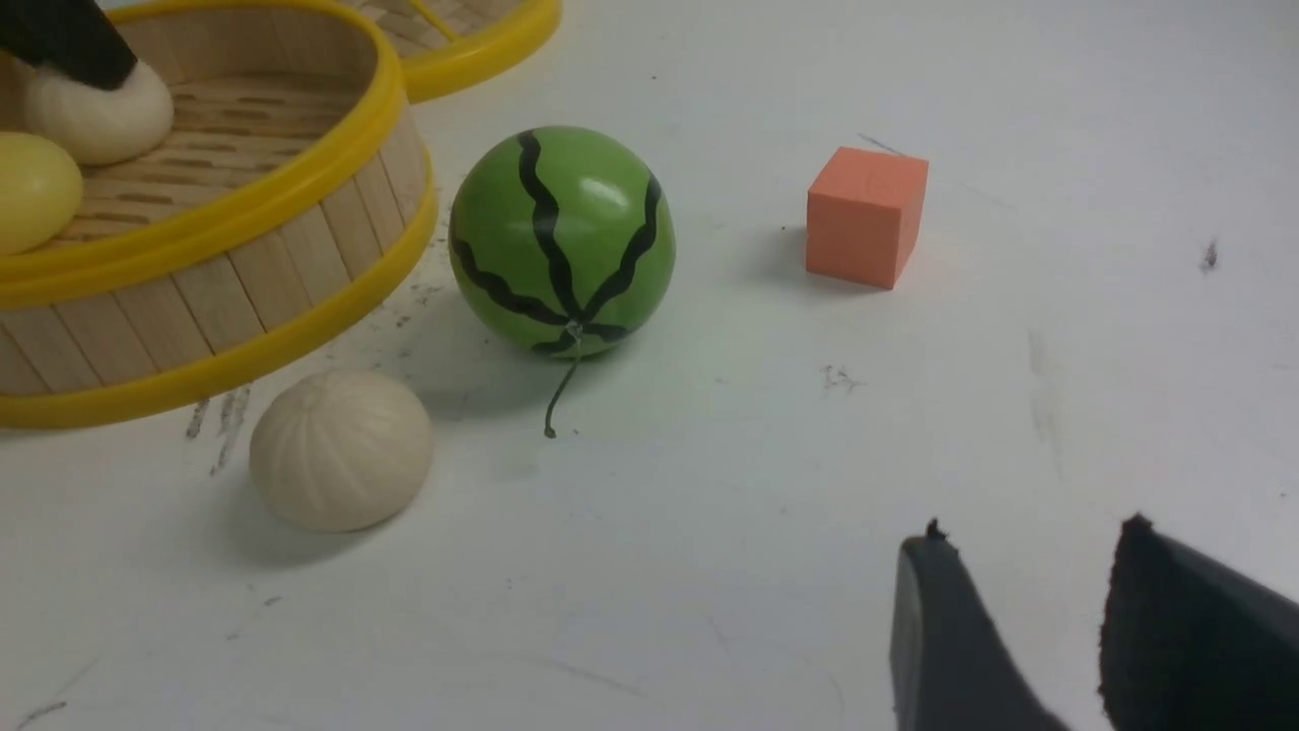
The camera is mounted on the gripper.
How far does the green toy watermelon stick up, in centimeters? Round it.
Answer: About 8 cm
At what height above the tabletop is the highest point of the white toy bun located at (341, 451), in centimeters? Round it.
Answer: About 4 cm
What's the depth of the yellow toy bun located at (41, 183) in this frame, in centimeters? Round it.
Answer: About 35 cm
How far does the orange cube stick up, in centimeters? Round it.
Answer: About 4 cm
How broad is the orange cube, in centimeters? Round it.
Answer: About 4 cm
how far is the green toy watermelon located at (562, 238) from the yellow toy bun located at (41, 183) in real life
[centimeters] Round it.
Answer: About 22 cm
